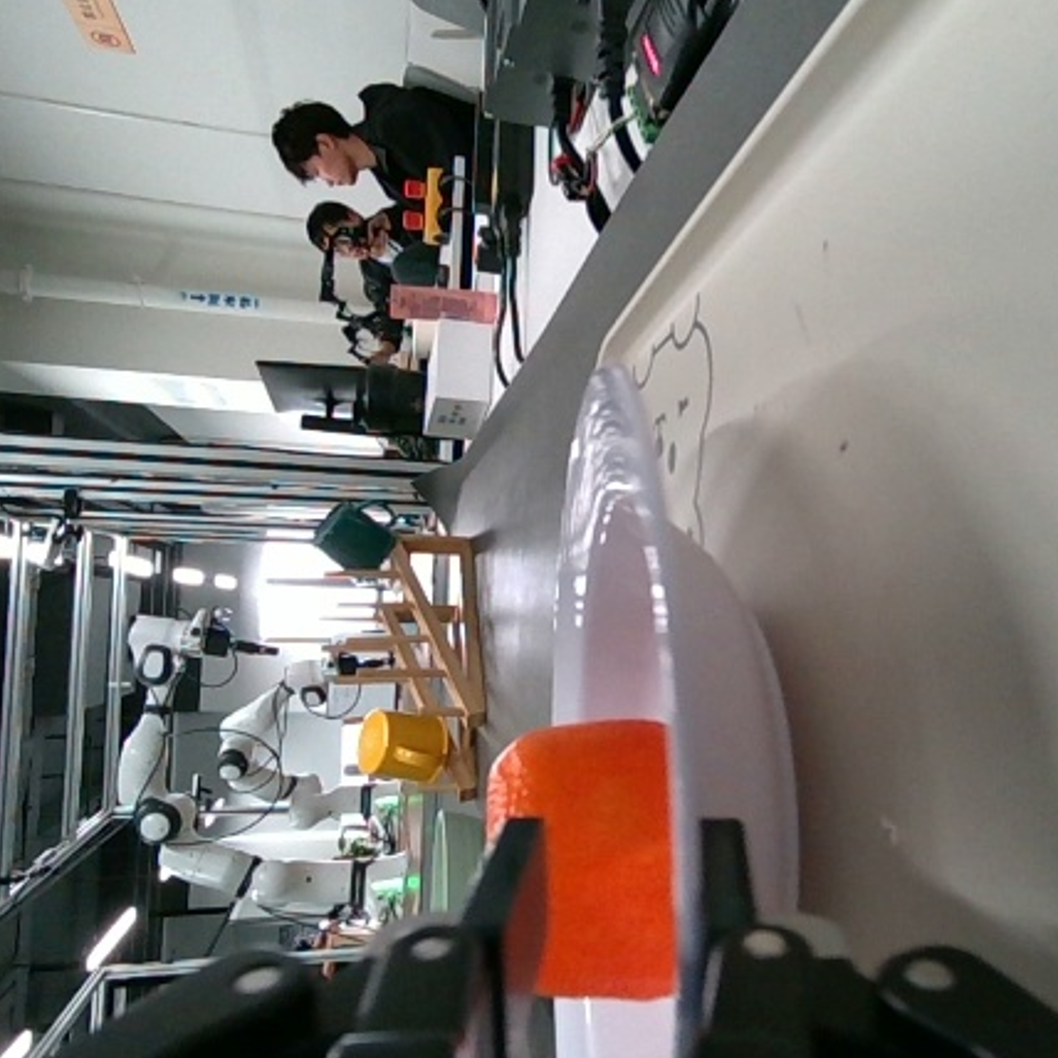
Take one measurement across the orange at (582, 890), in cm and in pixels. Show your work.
True size ≈ 5.8 cm
Edges: (578, 726), (585, 998)
Apparent size = √((585 - 578)² + (998 - 726)²) = 272 px
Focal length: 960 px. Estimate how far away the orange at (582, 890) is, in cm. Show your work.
Depth = focal length × true size / apparent size = 960 × 5.8 / 272 = 20.5 cm
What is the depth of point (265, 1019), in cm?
10.5
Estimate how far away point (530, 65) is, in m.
0.524
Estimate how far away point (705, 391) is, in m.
0.295
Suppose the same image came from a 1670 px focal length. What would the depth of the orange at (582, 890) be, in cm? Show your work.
Depth = focal length × true size / apparent size = 1670 × 5.8 / 272 = 35.6 cm
